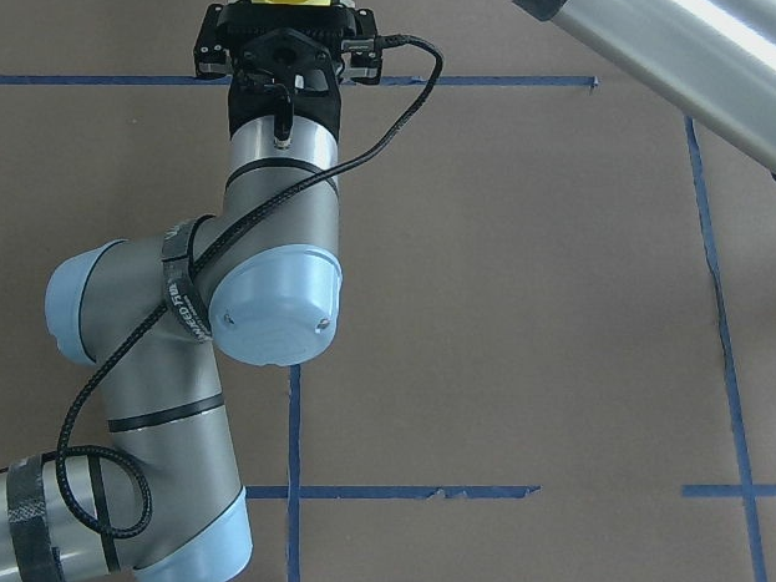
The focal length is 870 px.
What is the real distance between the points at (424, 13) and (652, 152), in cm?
27.4
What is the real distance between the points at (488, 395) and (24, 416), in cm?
41.7
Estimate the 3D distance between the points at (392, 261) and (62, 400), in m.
0.33
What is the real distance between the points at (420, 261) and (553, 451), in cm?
20.6
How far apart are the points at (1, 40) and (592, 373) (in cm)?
67.4
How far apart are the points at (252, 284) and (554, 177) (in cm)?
46.3
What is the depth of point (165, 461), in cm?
53.0
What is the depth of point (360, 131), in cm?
87.9
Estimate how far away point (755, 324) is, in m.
0.81
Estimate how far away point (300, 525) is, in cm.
74.8
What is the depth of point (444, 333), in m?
0.81
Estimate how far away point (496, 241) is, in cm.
84.0
